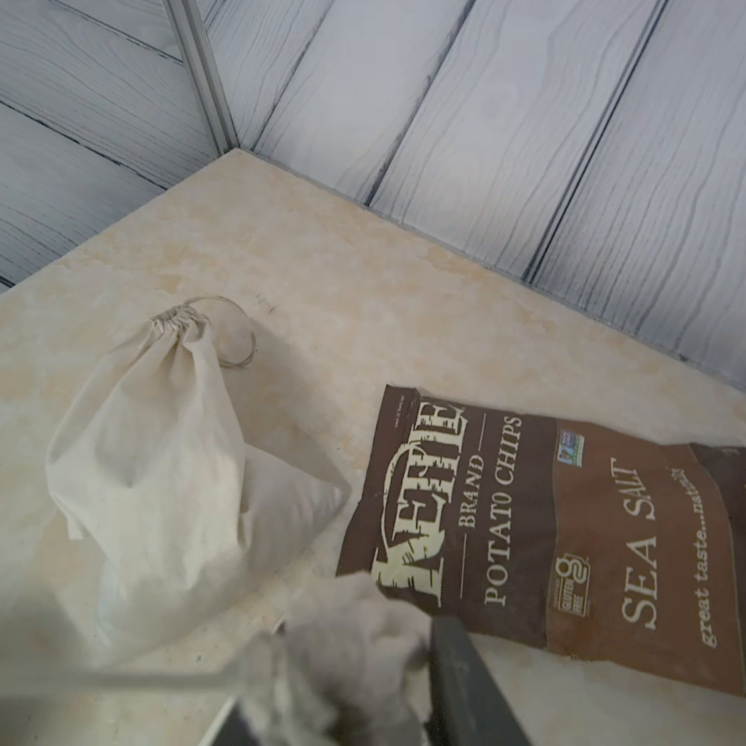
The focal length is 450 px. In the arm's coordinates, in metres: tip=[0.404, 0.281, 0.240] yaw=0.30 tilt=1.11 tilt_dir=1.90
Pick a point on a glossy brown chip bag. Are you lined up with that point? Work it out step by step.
Glossy brown chip bag: at (564, 535)
Spot straight below the gripper: (373, 633)
Error right in the picture ≈ 0.109 m
Error up in the picture ≈ 0.077 m
Picture right, in the arm's axes = (cos(yaw), sin(yaw)) = (cos(0.30), sin(0.30)) = (0.955, 0.296)
Picture up, in the arm's axes = (-sin(yaw), cos(yaw)) = (-0.296, 0.955)
Move = error right × picture right + error up × picture up = 0.109 × (0.955, 0.296) + 0.077 × (-0.296, 0.955) = (0.081, 0.106) m
New position = tip + move = (0.404, 0.281) + (0.081, 0.106) = (0.485, 0.387) m
Distance to move = √(0.081² + 0.106²) = 0.133 m
Lined up (within 0.02 m)? 0.133 ≥ 0.02, so no
